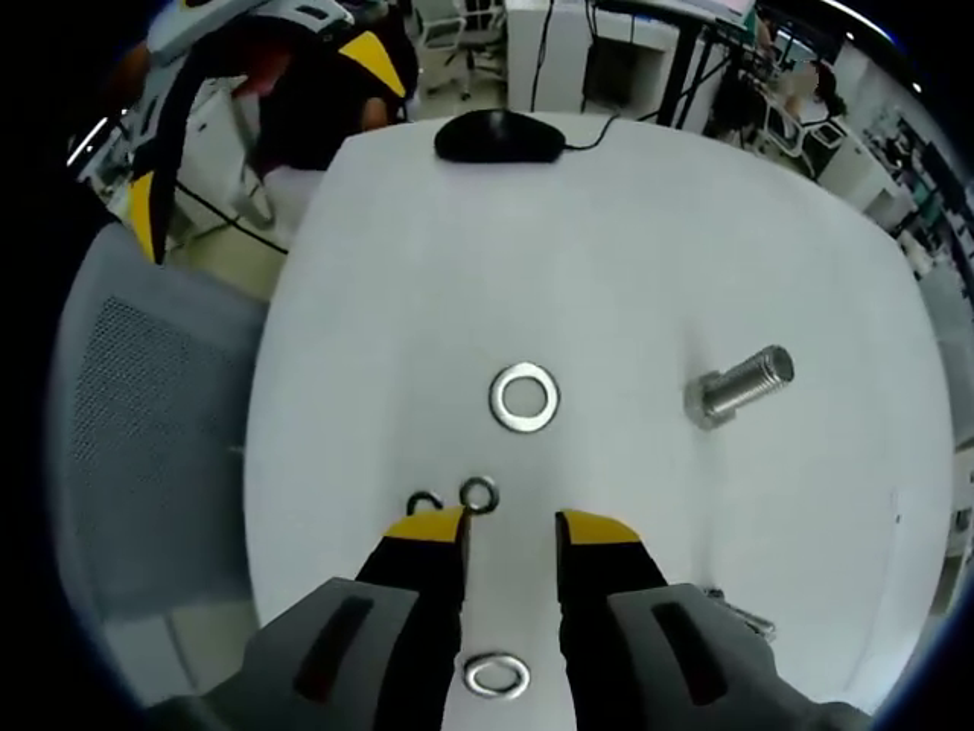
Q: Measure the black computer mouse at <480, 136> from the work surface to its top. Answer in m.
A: 0.031
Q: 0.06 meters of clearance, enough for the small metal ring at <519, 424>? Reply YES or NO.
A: YES.
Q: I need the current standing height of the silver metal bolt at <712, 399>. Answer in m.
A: 0.065
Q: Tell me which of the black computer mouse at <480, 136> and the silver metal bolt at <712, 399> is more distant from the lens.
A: black computer mouse
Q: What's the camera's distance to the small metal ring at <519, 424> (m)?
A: 0.154
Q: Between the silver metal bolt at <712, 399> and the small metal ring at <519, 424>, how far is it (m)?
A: 0.099
